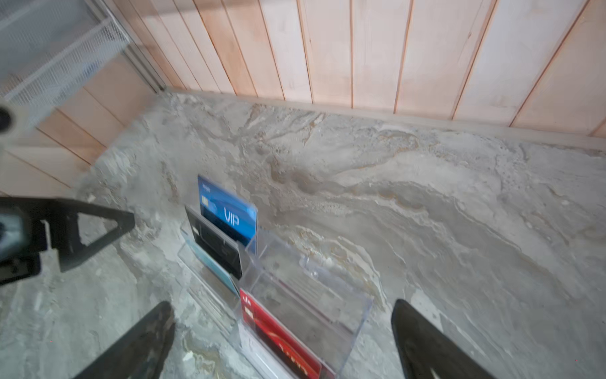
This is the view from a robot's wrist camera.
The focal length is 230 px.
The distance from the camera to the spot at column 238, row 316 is 24 centimetres.
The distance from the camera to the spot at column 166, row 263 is 31 centimetres.
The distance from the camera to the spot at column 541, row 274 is 22 centimetres.
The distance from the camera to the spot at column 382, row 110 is 39 centimetres.
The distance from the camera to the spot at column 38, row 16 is 36 centimetres.
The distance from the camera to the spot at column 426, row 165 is 30 centimetres.
